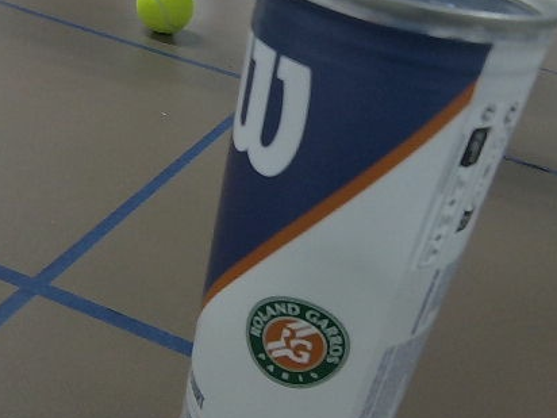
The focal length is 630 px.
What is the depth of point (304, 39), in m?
0.14
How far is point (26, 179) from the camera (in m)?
0.43
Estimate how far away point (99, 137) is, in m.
0.50
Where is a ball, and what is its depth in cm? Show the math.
Position in the image: (164, 0)
Edges: (137, 4), (194, 4)
Size in pixels = 194 - 137 = 57 px
True size ≈ 6.5 cm
Depth = focal length · true size / size in pixels = 630 · 6.5 / 57 = 71.8 cm
